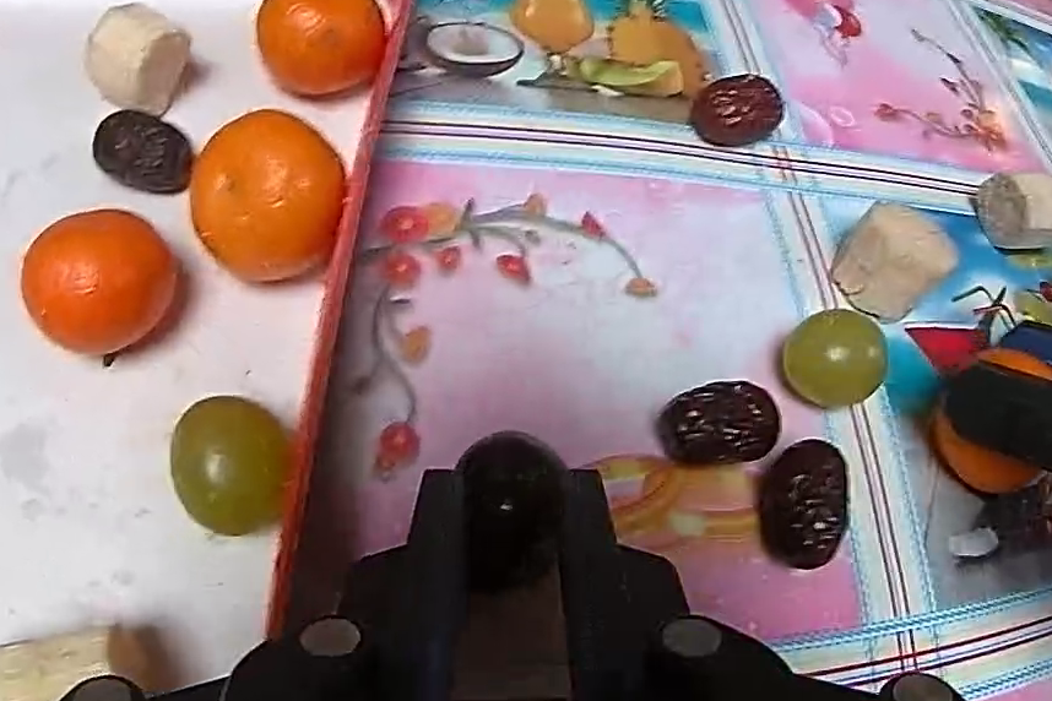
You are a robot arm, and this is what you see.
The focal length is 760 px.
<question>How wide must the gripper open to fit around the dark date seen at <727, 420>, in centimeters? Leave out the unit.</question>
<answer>1.7</answer>
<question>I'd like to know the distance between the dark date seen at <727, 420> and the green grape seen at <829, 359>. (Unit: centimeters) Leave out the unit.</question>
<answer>3.0</answer>
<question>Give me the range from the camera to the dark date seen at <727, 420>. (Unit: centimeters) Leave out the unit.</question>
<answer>15.2</answer>
